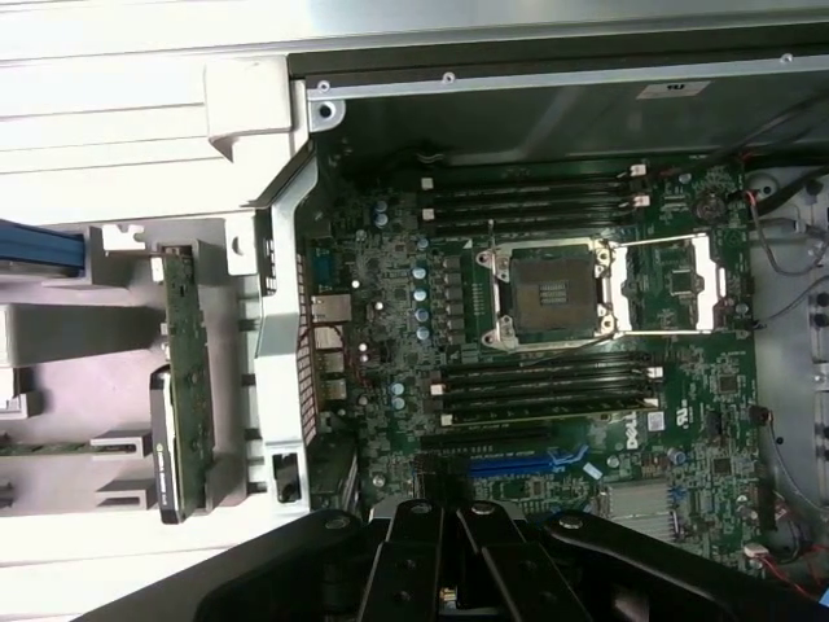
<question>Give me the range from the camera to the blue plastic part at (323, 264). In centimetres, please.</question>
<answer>It's about 34.4 cm away.</answer>
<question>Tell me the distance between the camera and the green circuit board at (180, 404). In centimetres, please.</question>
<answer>Around 29.5 cm.</answer>
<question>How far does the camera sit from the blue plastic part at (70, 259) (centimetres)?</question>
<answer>Around 31.2 cm.</answer>
